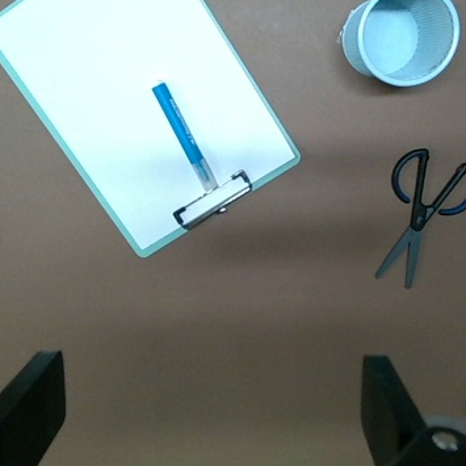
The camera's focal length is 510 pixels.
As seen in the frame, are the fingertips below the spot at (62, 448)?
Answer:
No.
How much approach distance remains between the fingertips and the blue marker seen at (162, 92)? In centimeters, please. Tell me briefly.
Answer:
Looks like 39.4 centimeters.
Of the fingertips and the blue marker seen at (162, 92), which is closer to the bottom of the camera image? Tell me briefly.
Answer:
The fingertips are closer to the bottom edge than the blue marker seen at (162, 92).
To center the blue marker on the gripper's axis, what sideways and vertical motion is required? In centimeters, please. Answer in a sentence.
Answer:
The move is 8.0 centimeters to the left and 11.2 centimeters up.
